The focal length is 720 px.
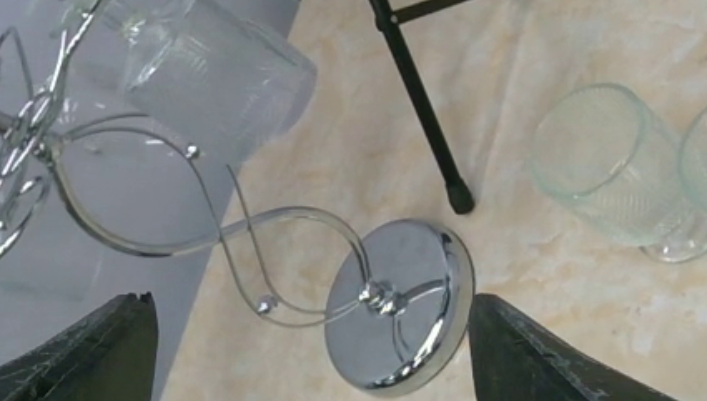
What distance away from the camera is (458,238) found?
22.34 inches

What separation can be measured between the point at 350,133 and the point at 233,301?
0.726 feet

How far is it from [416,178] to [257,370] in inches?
9.65

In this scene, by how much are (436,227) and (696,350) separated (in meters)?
0.224

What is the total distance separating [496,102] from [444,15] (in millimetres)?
144

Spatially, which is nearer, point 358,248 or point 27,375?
point 27,375

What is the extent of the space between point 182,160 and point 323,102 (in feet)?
0.689

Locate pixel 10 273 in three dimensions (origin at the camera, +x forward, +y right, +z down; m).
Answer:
(0.760, -0.371, 0.079)

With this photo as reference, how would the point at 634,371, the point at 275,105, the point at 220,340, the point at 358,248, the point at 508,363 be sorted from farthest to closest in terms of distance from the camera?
1. the point at 220,340
2. the point at 358,248
3. the point at 634,371
4. the point at 275,105
5. the point at 508,363

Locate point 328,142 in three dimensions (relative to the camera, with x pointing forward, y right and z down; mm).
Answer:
(769, -27, -62)

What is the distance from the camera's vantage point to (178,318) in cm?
87.5

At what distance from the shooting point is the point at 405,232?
0.594 m

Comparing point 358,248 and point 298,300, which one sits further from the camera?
point 298,300

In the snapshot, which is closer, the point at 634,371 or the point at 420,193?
the point at 634,371

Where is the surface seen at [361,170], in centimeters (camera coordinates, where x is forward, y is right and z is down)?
(70.6, 0.7, -2.9)

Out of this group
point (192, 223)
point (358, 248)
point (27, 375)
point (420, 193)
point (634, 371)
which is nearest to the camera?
point (27, 375)

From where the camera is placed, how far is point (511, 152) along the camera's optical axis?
572 millimetres

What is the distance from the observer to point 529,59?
0.600 metres

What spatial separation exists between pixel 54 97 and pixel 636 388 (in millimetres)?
371

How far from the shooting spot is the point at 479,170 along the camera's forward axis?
1.929 ft

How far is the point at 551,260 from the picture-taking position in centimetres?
50.3

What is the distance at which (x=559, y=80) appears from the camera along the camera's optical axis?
56.6cm

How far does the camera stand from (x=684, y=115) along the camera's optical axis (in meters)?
0.474
